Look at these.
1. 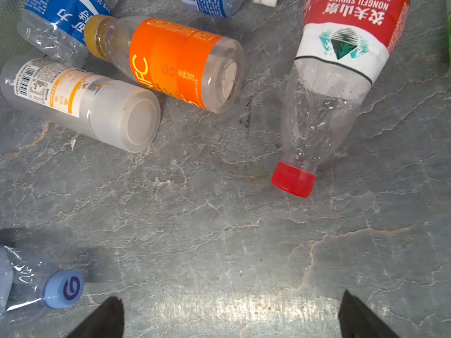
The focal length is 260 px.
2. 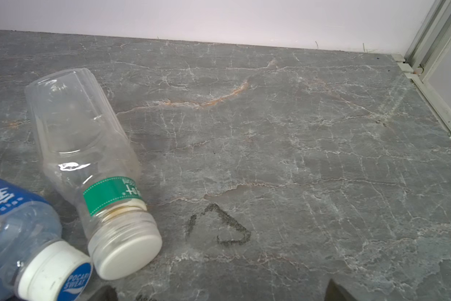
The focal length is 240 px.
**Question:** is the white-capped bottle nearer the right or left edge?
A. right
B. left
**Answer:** B. left

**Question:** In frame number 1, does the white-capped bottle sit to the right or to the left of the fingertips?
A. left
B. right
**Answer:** A. left

